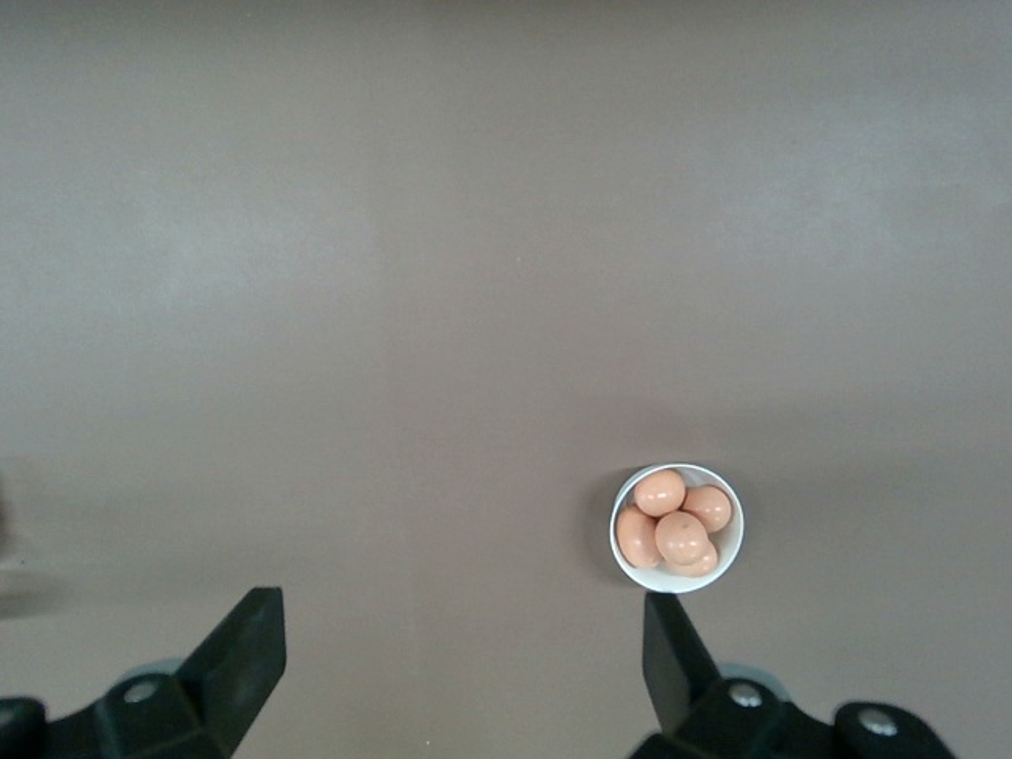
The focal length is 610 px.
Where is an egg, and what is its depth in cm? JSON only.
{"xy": [658, 494], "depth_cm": 53.1}
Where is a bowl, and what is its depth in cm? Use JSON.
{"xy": [655, 577], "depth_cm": 54.4}
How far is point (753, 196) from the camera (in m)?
0.547
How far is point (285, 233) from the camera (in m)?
0.545
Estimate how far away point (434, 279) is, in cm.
55.2
